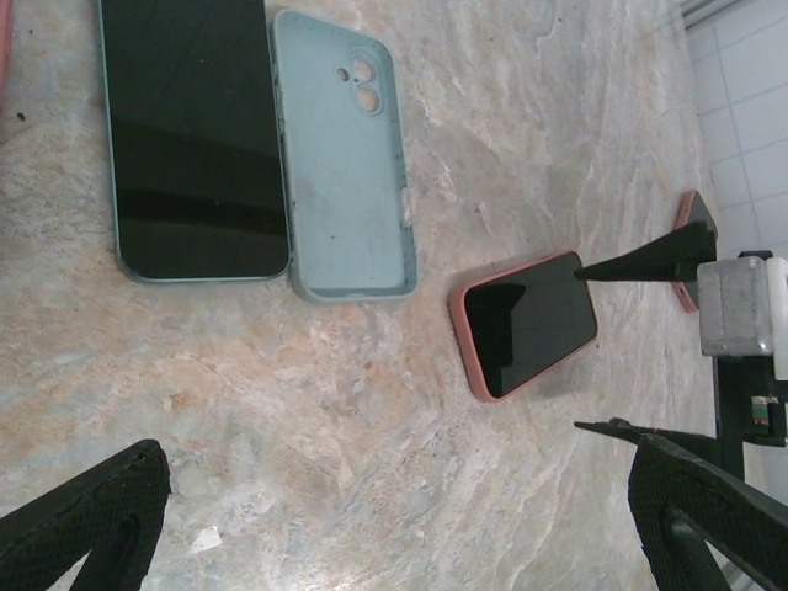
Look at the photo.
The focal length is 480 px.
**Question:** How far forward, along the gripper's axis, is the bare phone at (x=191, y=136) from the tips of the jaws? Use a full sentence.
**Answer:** Ignoring sideways offset, the bare phone at (x=191, y=136) is ahead of the fingertips along the tool axis by 5.4 in.

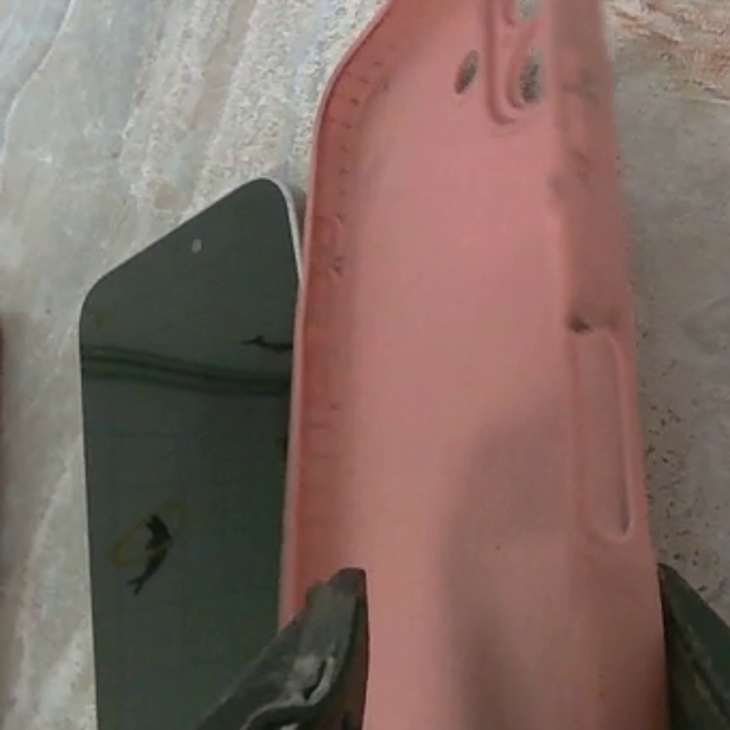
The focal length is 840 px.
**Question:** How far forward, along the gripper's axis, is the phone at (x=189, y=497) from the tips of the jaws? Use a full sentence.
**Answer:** Ignoring sideways offset, the phone at (x=189, y=497) is ahead of the fingertips along the tool axis by 2.3 in.

